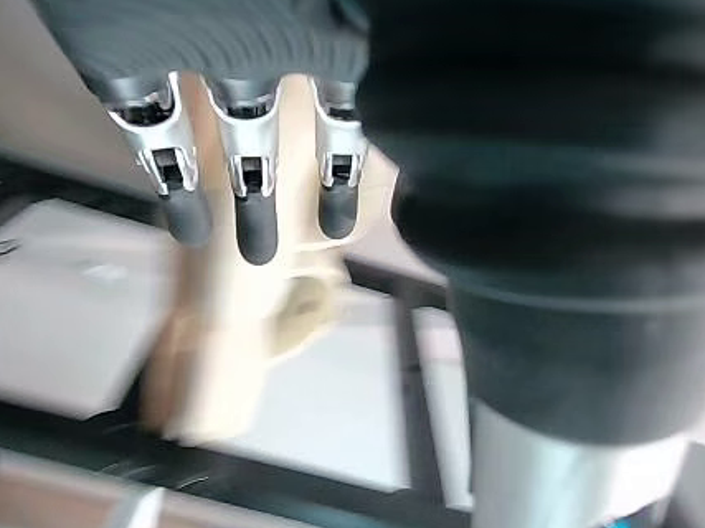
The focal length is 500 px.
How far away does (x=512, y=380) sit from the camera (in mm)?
64

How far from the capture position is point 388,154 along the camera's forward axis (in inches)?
2.54

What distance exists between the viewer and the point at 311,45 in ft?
0.23

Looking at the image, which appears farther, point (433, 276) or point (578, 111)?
point (433, 276)

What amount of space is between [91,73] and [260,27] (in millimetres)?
31

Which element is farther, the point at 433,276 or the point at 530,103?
the point at 433,276

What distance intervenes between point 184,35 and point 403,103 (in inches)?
1.31

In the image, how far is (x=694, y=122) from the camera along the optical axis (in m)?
0.05

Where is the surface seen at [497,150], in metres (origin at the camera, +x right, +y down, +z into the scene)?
(0.015, -0.012, 0.055)

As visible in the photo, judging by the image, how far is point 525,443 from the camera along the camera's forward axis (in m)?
0.07

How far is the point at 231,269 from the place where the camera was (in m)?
0.18

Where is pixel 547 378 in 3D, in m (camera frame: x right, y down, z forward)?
(0.023, 0.014, 0.062)

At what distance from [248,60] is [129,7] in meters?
0.02

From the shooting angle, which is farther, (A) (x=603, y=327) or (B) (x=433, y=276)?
(B) (x=433, y=276)

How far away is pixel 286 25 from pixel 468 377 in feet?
0.17

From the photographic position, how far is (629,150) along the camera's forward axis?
0.168 feet

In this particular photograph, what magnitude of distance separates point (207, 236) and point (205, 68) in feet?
0.28

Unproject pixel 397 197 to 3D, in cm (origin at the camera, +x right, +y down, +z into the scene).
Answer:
(0.6, -0.9, 7.1)

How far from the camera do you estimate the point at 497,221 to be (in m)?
0.06

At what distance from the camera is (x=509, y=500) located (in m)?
0.07
